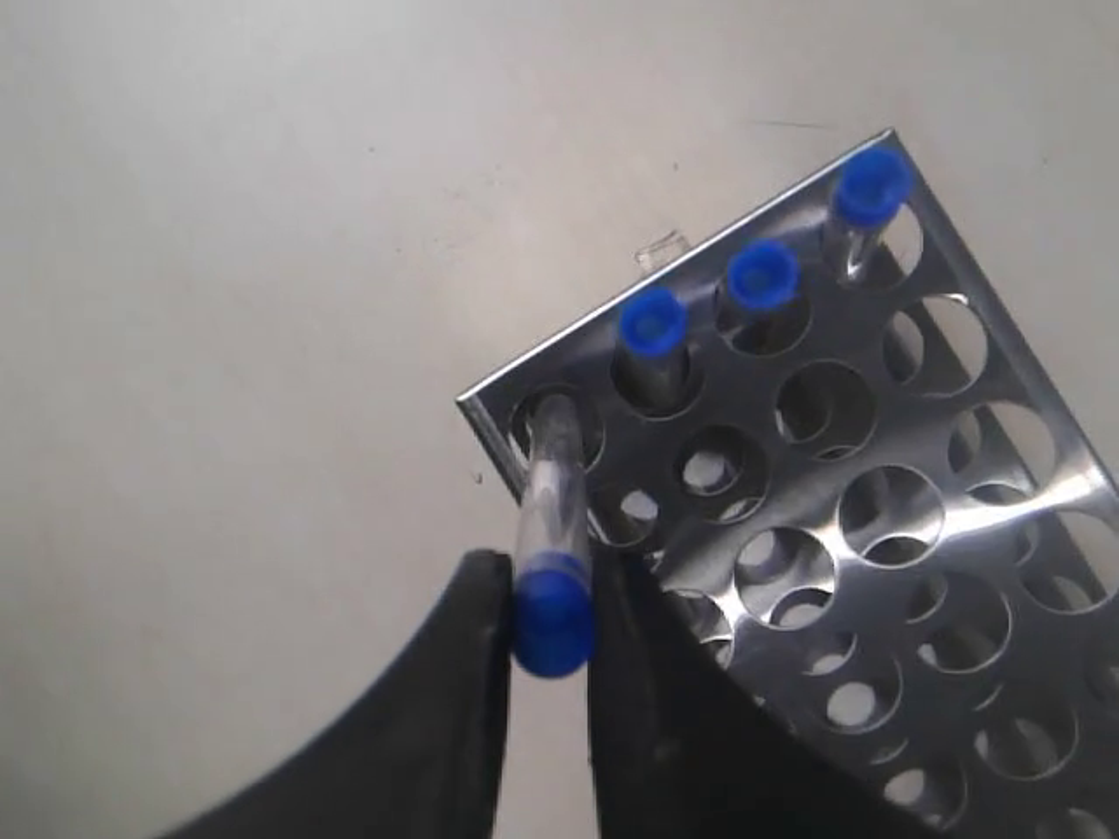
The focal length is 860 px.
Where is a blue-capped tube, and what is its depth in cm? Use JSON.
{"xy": [871, 191], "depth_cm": 14.8}
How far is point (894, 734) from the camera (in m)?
0.18
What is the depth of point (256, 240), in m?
0.28
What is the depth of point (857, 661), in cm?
18.5
